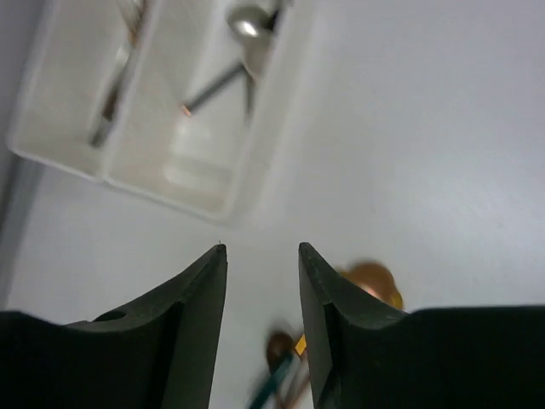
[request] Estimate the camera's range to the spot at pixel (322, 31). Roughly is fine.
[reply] Roughly 37 centimetres from the viewpoint.
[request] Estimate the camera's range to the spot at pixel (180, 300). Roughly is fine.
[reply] Roughly 8 centimetres from the viewpoint.
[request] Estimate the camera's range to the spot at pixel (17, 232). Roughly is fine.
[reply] Roughly 48 centimetres from the viewpoint.
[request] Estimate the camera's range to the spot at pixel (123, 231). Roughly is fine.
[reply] Roughly 43 centimetres from the viewpoint.
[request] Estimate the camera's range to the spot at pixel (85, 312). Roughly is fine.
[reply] Roughly 44 centimetres from the viewpoint.
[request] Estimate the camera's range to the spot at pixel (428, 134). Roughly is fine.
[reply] Roughly 33 centimetres from the viewpoint.
